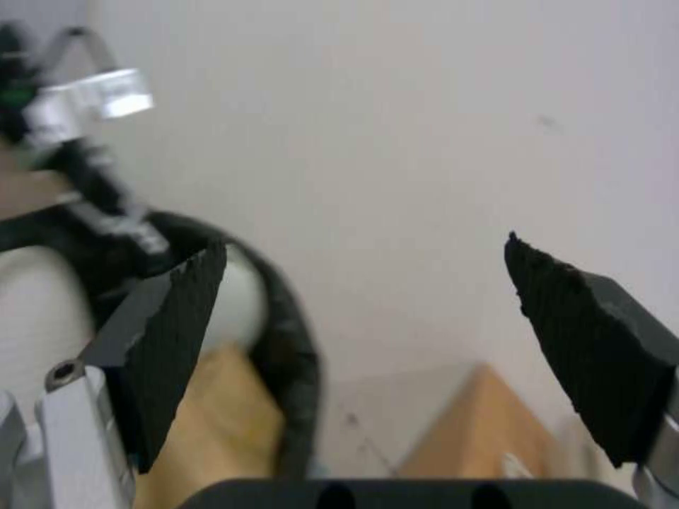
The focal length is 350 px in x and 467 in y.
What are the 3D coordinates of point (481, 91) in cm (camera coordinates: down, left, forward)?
(-18.6, -21.2, 51.4)

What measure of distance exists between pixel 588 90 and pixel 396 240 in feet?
1.01

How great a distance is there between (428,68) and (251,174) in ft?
1.24

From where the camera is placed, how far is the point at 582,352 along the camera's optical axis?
9.3cm

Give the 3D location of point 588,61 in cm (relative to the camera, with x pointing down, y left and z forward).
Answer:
(-19.5, -33.1, 45.6)

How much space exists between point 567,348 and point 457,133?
1.577 ft

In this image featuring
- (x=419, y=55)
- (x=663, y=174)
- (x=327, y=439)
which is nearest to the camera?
(x=663, y=174)

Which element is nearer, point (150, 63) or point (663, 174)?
point (663, 174)

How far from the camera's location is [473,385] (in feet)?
1.67

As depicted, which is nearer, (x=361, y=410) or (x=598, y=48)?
(x=598, y=48)

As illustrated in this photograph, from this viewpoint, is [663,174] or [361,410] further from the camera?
[361,410]

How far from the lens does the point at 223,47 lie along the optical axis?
2.325 feet

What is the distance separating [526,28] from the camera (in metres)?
0.48

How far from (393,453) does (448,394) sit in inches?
5.27

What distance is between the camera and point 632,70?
43.8 cm

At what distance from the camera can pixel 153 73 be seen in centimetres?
80.5

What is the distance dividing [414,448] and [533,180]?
0.38 meters

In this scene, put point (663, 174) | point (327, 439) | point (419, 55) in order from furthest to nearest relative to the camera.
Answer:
point (327, 439), point (419, 55), point (663, 174)

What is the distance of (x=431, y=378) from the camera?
1.945ft

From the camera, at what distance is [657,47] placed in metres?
0.43

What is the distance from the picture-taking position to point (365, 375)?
2.093 feet

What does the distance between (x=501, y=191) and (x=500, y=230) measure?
4.4 cm

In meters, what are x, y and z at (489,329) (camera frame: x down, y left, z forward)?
(0.086, -0.237, 0.544)
